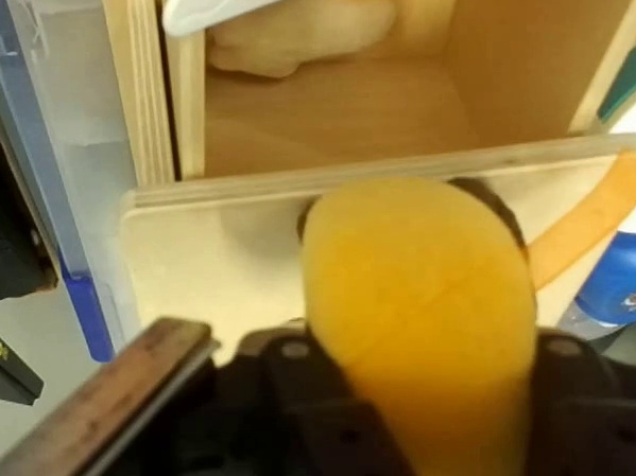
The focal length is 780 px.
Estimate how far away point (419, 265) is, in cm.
13.6
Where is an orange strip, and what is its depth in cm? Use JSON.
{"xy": [591, 218], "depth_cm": 23.1}
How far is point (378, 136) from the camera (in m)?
0.276
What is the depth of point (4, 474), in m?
0.096
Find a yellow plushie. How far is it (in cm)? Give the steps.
Pixel: (422, 309)
Edge pixels: (321, 343), (536, 323)
Size in the image = sqrt((536 - 321)^2 + (343 - 323)^2) = 216 px
Actual size: about 3.6 cm
Distance from the camera = focal length * actual size / size in the image = 780 * 3.6 / 216 = 13.0 cm
